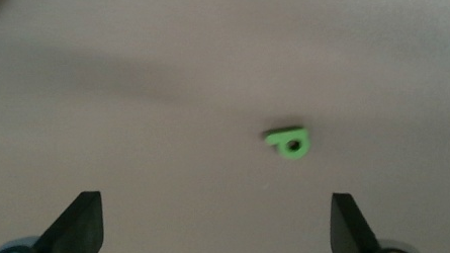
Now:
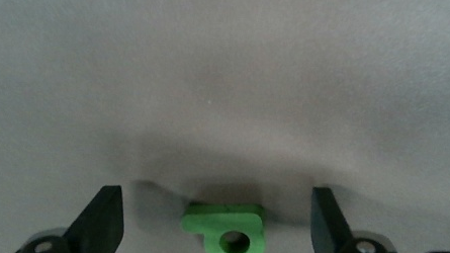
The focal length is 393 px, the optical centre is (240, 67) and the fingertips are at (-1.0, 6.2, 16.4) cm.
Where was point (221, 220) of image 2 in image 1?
[287, 134]
